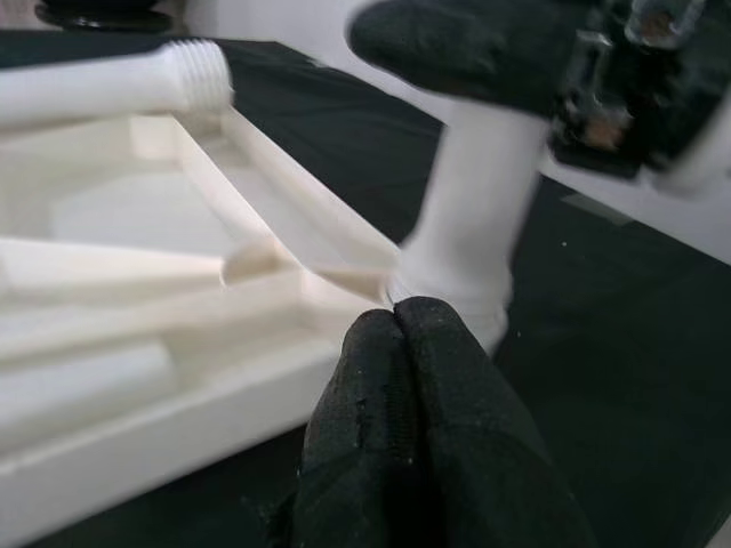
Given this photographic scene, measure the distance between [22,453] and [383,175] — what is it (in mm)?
341

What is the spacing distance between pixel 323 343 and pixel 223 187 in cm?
13.4

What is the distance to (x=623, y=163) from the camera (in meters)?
0.136

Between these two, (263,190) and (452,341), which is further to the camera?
(263,190)

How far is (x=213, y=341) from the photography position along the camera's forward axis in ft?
0.555

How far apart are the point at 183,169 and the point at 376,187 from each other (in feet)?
0.493

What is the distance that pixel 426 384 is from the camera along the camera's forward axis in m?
0.068

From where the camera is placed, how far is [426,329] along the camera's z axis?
0.079 meters

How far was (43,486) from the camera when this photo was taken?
0.117 m

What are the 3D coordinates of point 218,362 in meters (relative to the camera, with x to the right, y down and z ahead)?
(-0.055, 0.032, 0.168)

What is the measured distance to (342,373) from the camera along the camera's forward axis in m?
0.073

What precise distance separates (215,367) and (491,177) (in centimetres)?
11.7

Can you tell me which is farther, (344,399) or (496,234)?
(496,234)

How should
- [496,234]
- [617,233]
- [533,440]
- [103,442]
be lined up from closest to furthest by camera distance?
[533,440], [103,442], [496,234], [617,233]

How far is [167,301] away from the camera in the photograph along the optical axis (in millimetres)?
155

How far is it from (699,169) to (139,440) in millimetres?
167

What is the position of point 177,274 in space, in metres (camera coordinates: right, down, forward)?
(-0.076, 0.000, 0.183)

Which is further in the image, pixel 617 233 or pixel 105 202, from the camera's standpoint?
pixel 617 233

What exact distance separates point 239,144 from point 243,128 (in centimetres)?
1.2

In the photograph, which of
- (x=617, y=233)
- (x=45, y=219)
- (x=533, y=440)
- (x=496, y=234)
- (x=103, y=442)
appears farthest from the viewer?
(x=617, y=233)

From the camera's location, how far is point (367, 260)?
0.227 m

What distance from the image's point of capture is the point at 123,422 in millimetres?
123

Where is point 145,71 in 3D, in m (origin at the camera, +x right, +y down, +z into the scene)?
(-0.157, -0.141, 0.323)
